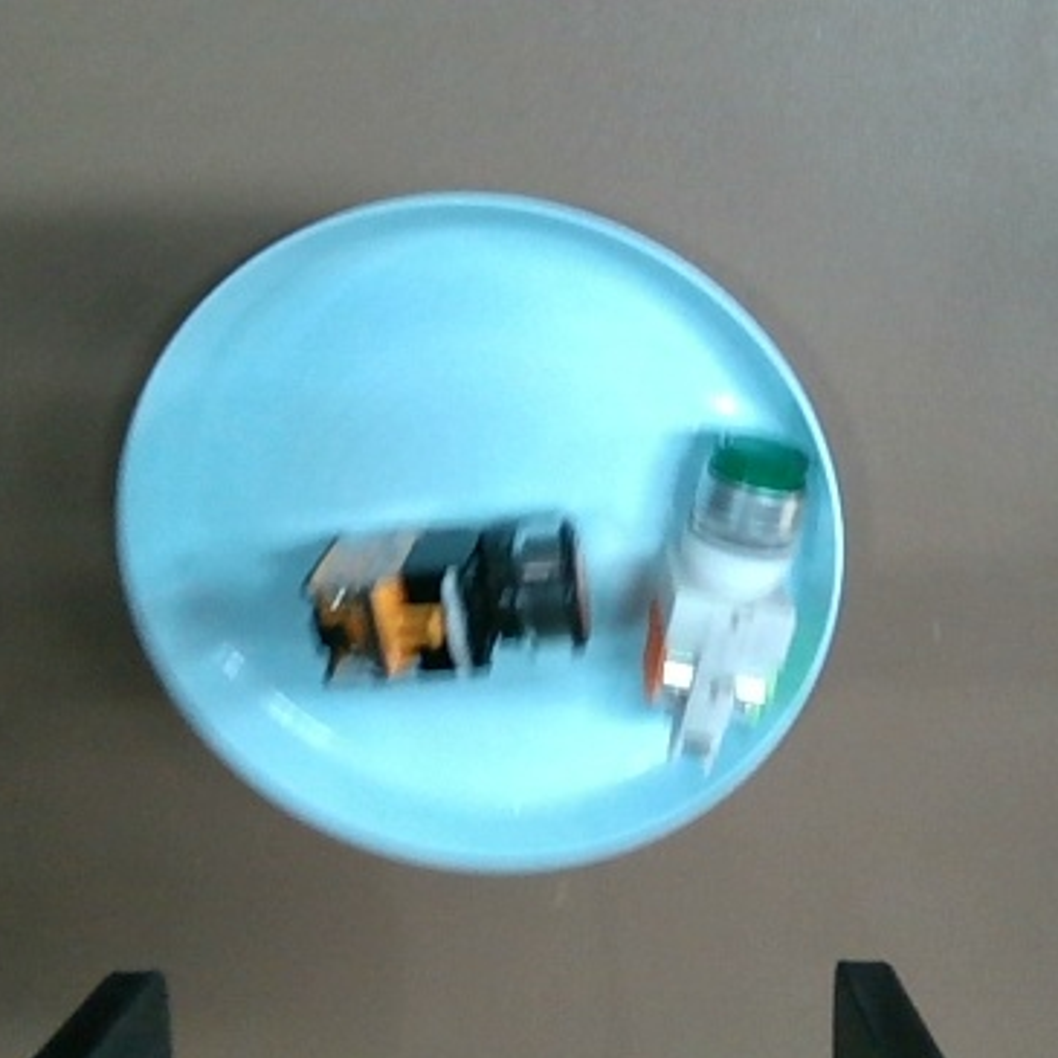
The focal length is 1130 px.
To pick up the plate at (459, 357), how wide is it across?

18.5 centimeters

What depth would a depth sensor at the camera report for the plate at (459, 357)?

28.0 centimeters

